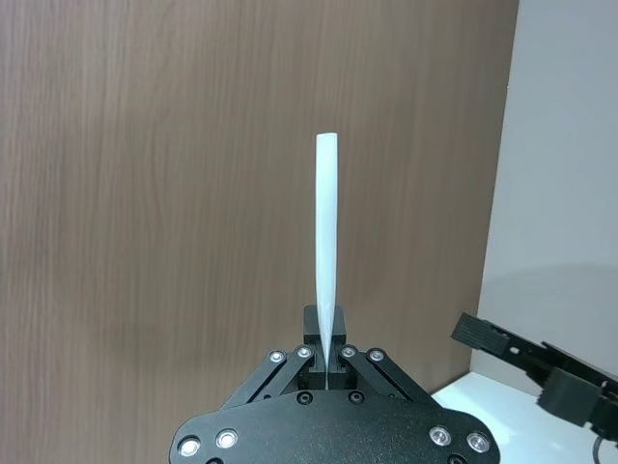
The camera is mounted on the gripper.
| straw position in the image | (325, 233) |
| distance from point (210, 337) to point (542, 158) | 65 centimetres |
| wood-panel wall visible | yes |
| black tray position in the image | black tray not visible |
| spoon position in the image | not in this picture |
